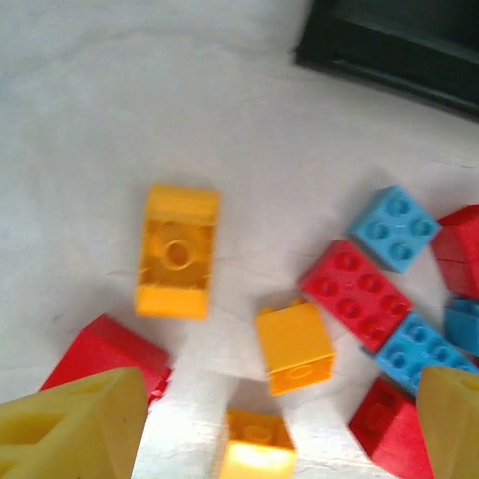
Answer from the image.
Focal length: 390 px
- The red lego at (344, 281) sits on which side of the fingers, left or right? Tell me briefly.
- The answer is right.
- Determine if the yellow lego at (178, 243) is positioned left of the end effector.
- yes
